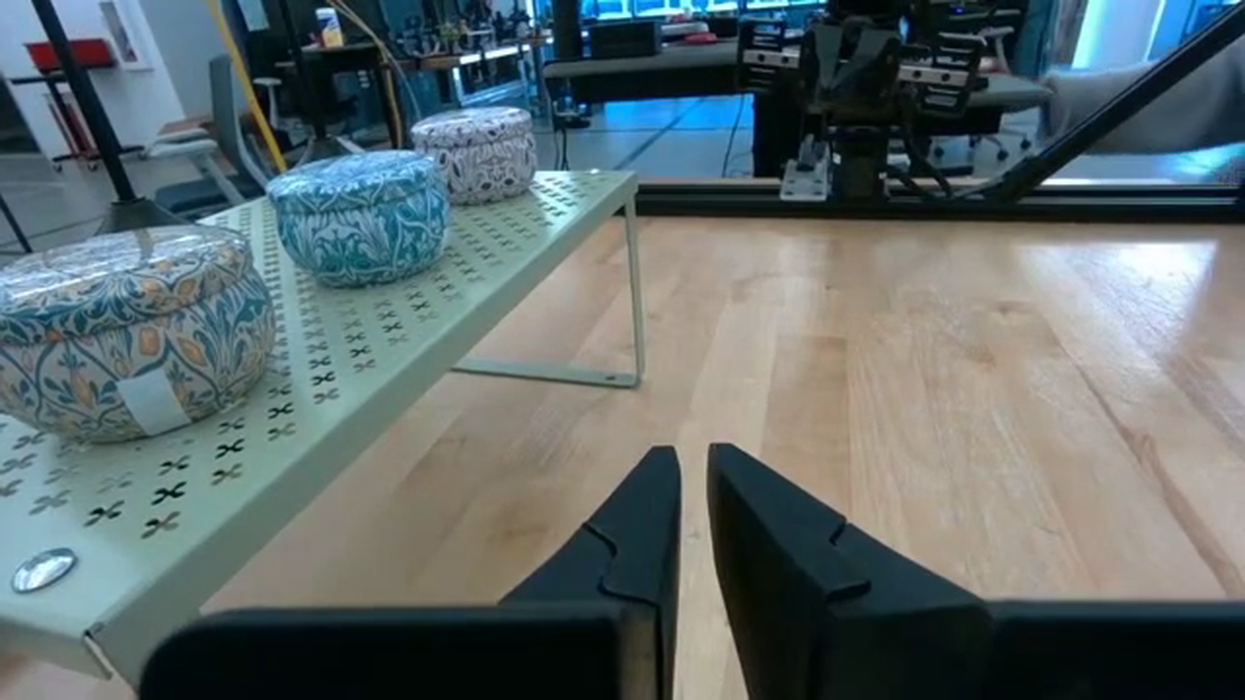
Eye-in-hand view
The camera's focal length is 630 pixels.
Operator: How far should the jaws open to grab the round blue patterned container located at (360, 205)? Answer in metres.
Robot: 0.060
Operator: what depth is the round blue patterned container located at (360, 205) at
Answer in metres.
Robot: 0.212
